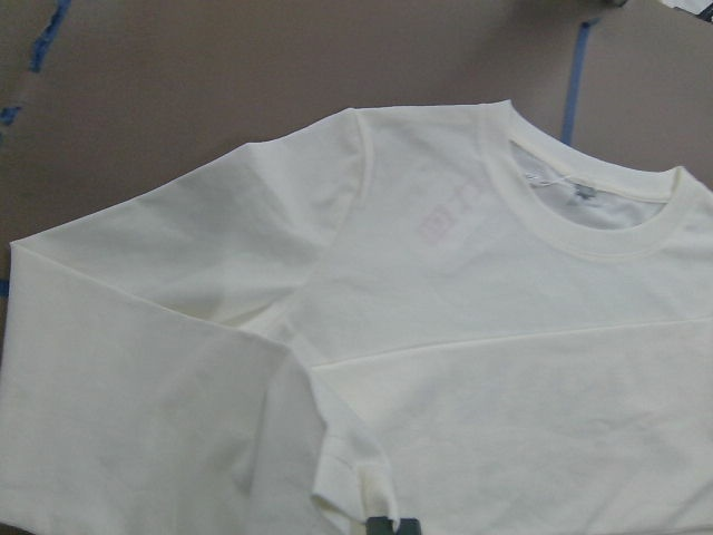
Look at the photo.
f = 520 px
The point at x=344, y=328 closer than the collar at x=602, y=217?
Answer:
yep
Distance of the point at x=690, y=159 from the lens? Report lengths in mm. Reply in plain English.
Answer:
Relative to the camera, the point at x=690, y=159 sits at a depth of 454 millimeters.
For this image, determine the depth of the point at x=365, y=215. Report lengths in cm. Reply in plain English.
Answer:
The point at x=365, y=215 appears at a camera distance of 37.6 centimeters.
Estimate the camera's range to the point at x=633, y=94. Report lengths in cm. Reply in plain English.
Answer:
The estimated depth of the point at x=633, y=94 from the camera is 45.7 centimeters.
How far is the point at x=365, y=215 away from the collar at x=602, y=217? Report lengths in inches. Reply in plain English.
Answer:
As the crow flies, the point at x=365, y=215 to the collar at x=602, y=217 is 7.8 inches.
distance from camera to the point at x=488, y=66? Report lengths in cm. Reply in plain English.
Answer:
The point at x=488, y=66 is at a depth of 43.0 centimeters.
